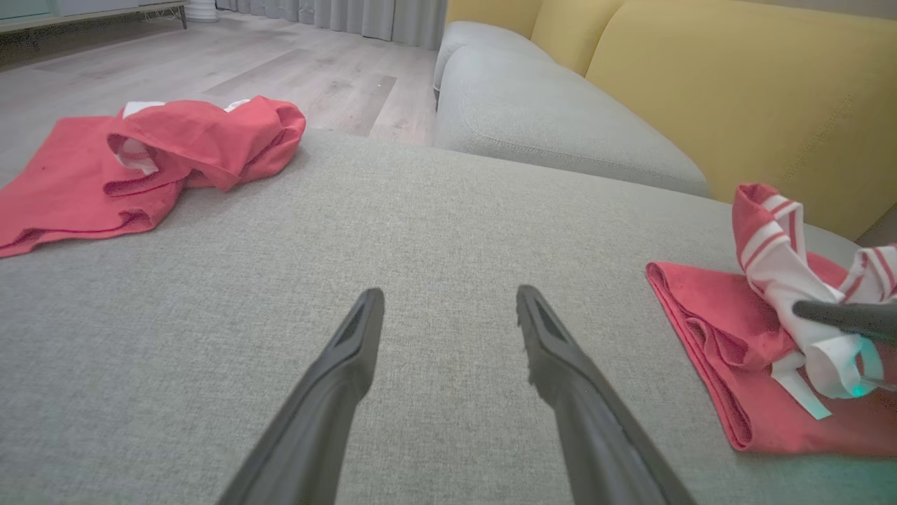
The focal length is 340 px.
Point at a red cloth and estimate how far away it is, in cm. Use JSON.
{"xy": [76, 197], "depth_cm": 23.2}
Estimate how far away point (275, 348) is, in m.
0.180
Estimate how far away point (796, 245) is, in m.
0.220
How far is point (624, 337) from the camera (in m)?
0.225
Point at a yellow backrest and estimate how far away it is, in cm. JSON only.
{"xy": [758, 81], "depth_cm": 67.1}
